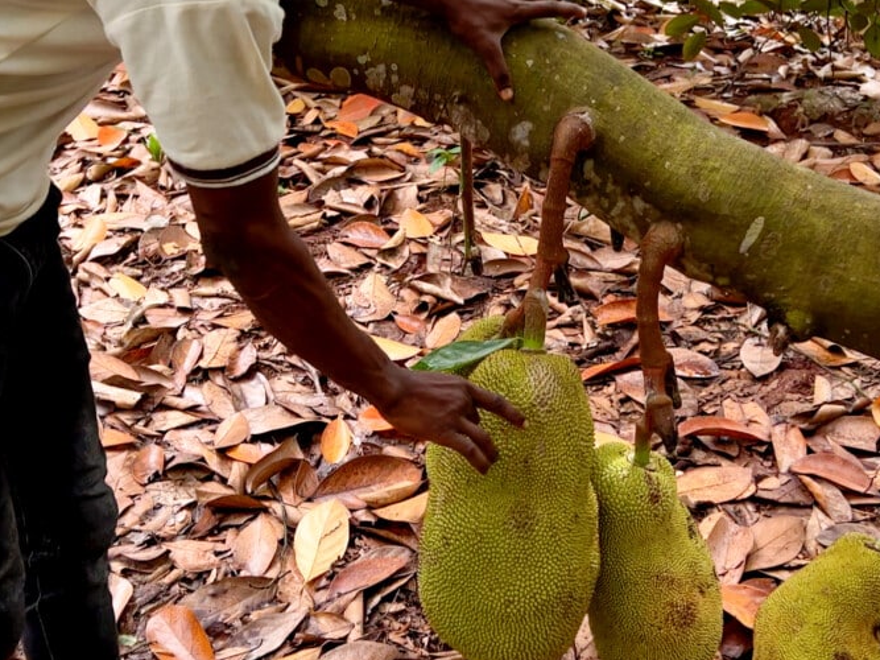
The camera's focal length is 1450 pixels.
How far are the striped sleeve cuff at [228, 172] and the jackfruit stem at [653, 333] from each other?
(A) 1.1 metres
(B) 0.6 metres
Answer: (B)
Tell which is farther away: the striped sleeve cuff at [228, 172] or the jackfruit at [513, 523].
(A) the jackfruit
(B) the striped sleeve cuff
Answer: (A)
How far does the jackfruit stem at [653, 333] lie from the point of view of this shot?
(A) 0.7 metres
(B) 1.1 metres
(C) 1.8 metres
Answer: (C)
